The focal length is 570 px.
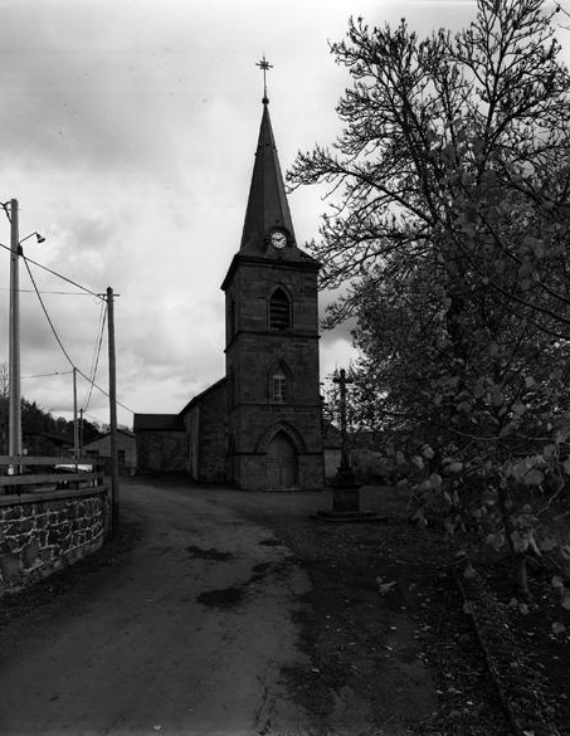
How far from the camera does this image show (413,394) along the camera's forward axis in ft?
25.3

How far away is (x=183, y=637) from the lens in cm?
707

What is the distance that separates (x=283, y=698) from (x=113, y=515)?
967cm

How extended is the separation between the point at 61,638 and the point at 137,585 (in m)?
2.53

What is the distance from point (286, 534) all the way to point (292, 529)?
2.92ft

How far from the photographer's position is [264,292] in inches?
1203

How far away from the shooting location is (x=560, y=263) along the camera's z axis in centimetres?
403

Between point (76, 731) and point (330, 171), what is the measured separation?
991cm

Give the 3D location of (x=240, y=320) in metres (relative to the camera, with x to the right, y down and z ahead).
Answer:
(-2.34, -2.54, 30.24)

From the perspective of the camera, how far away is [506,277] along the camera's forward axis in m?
4.32

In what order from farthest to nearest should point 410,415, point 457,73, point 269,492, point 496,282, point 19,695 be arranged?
point 269,492 → point 457,73 → point 410,415 → point 19,695 → point 496,282

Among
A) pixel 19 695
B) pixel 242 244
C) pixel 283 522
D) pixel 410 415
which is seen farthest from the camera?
pixel 242 244

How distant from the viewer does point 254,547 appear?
1281 centimetres

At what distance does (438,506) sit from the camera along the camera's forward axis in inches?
177

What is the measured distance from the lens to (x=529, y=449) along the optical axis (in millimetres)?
4027

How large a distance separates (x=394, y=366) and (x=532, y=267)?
15.3ft

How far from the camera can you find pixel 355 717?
16.7 feet

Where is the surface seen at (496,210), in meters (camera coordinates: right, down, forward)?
(1.37, -1.02, 3.69)

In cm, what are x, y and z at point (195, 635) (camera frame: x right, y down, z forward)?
(-112, 335, 711)

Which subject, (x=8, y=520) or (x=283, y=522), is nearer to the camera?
(x=8, y=520)

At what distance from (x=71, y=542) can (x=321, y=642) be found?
19.4 feet

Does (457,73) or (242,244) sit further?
(242,244)

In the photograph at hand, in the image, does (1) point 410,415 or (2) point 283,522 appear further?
(2) point 283,522
